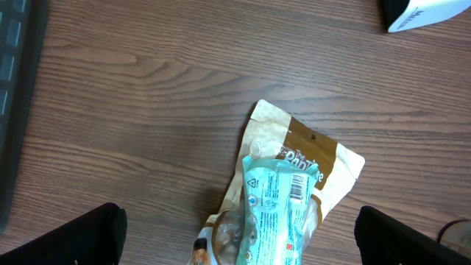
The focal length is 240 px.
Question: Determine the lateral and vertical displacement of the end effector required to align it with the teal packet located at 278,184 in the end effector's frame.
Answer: Right: 4.3 cm / down: 8.2 cm

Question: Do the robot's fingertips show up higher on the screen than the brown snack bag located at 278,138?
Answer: No

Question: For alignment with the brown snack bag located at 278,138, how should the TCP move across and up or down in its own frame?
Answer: Right: 4.6 cm / down: 4.9 cm

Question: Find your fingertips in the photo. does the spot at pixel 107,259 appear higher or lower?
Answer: Lower

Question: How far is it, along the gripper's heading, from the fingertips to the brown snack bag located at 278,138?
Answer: 16.2 cm

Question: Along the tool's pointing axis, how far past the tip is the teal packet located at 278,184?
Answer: 12.5 cm

